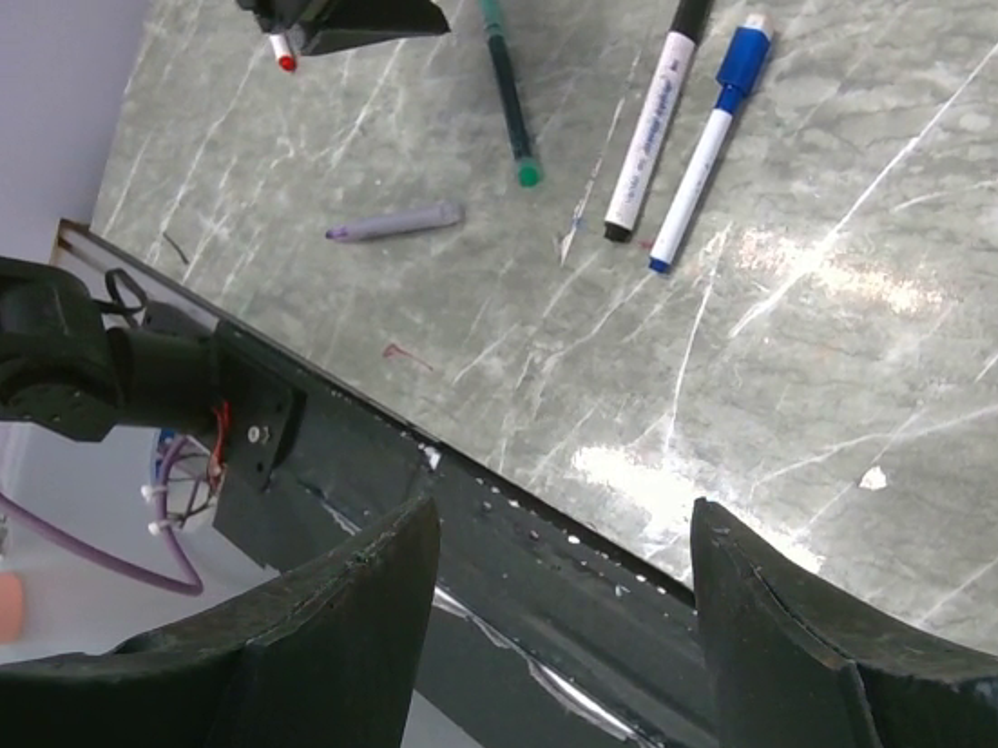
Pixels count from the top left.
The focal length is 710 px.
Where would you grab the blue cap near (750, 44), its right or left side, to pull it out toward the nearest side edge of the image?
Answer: Right.
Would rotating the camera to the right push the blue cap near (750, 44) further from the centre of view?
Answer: No.
